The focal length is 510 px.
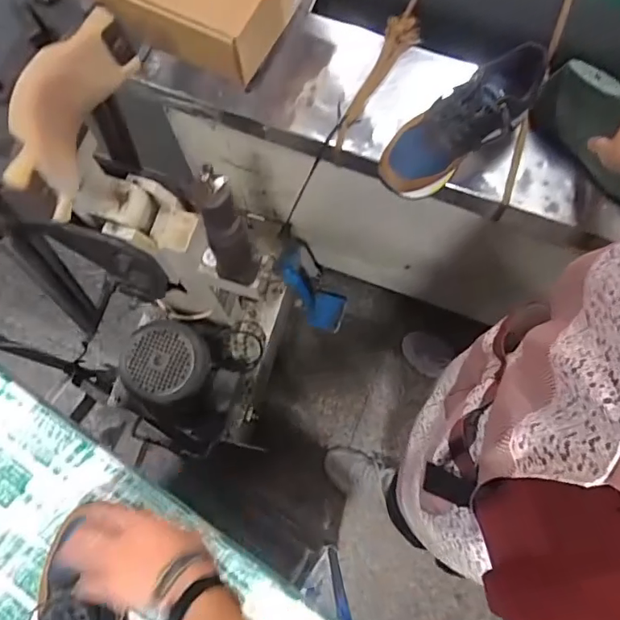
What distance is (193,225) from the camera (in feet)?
2.435

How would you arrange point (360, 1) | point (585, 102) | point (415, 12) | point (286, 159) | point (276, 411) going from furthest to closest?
1. point (276, 411)
2. point (286, 159)
3. point (360, 1)
4. point (415, 12)
5. point (585, 102)

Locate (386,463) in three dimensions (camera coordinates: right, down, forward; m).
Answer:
(0.206, 0.414, 1.371)

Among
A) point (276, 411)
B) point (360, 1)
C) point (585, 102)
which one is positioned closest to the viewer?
point (585, 102)

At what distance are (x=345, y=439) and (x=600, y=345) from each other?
1.167m

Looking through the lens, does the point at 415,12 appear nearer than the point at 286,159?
Yes

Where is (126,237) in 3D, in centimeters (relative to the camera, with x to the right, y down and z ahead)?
(-25.4, -10.0, 70.3)

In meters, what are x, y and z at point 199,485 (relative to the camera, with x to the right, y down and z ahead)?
(-0.279, 0.441, 1.279)

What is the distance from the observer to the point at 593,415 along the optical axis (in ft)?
0.901

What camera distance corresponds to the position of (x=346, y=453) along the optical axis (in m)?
1.394

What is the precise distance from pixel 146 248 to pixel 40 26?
0.295m

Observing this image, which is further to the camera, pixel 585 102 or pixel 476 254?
pixel 476 254

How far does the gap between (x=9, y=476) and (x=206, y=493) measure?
25.30 inches

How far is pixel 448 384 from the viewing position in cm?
77.2

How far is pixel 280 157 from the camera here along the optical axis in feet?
3.617

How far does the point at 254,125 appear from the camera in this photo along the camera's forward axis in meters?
0.844

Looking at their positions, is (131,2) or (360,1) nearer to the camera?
(131,2)

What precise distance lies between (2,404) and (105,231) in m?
0.288

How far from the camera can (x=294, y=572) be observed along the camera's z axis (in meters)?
1.266

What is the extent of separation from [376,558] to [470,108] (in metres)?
1.145

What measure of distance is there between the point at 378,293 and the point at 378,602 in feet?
2.699

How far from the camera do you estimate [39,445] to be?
707 mm

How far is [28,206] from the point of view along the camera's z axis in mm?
454
